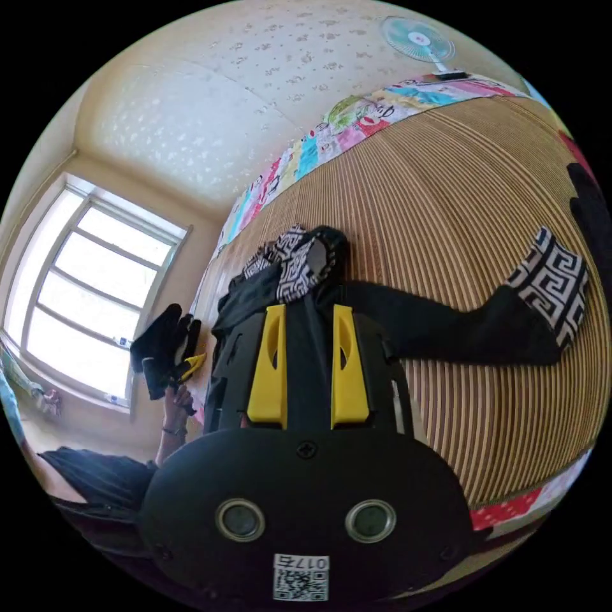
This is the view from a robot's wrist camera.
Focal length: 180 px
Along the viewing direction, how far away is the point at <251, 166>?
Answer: ~109.0 centimeters.
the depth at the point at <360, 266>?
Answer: ~25.0 centimeters.
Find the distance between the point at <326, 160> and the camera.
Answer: ~47.7 centimeters.
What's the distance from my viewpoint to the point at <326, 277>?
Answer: ~24.7 centimeters.
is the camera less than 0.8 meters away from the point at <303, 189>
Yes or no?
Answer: Yes.
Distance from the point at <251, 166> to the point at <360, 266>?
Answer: ~144.8 centimeters.
